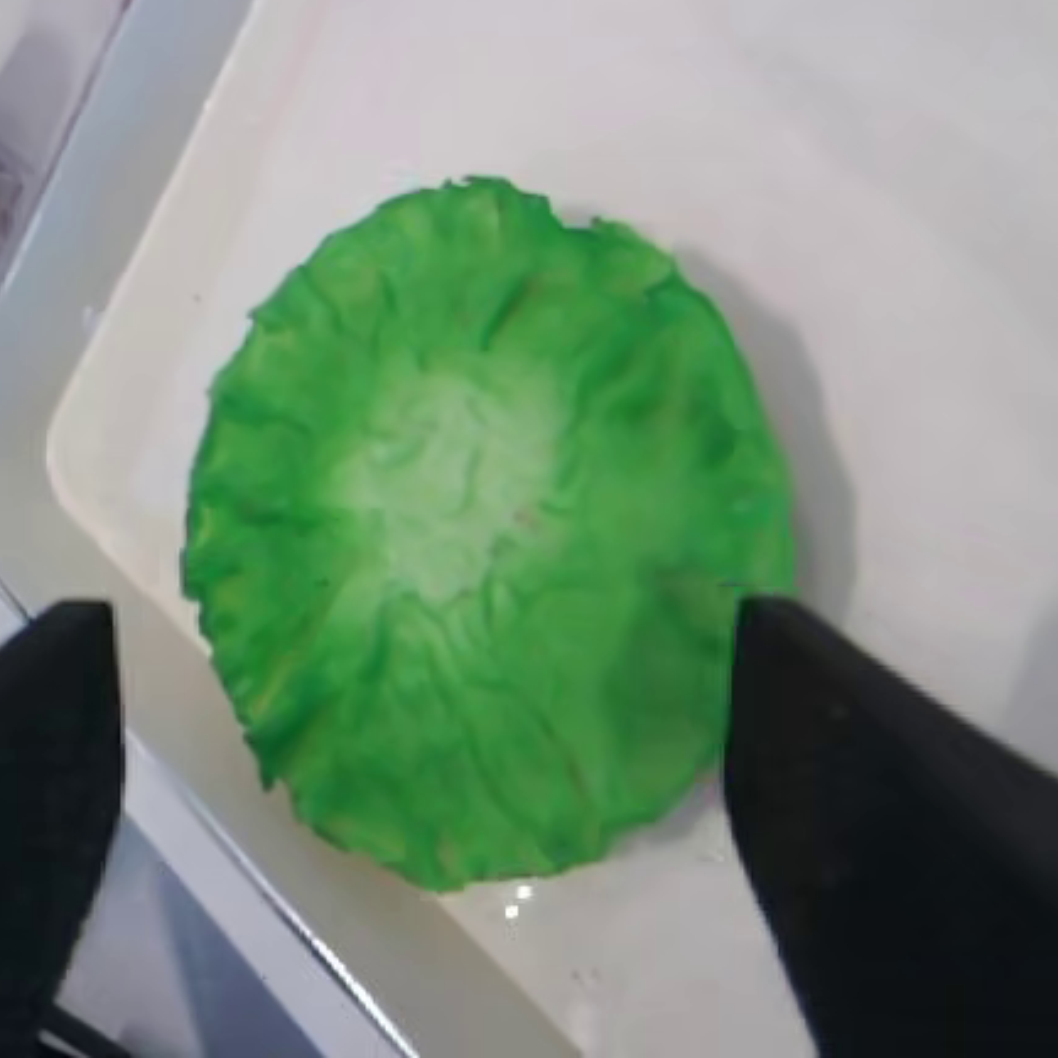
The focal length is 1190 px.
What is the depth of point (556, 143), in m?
0.23
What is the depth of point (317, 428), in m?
0.21
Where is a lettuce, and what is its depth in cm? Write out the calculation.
Location: (482, 519)
Edges: (355, 225), (620, 843)
Apparent size = sqrt((620 - 355)**2 + (843 - 225)**2) = 672 px
Real size ~ 11.3 cm
Depth = focal length * real size / apparent size = 1190 * 11.3 / 672 = 20.0 cm
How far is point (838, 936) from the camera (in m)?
0.10
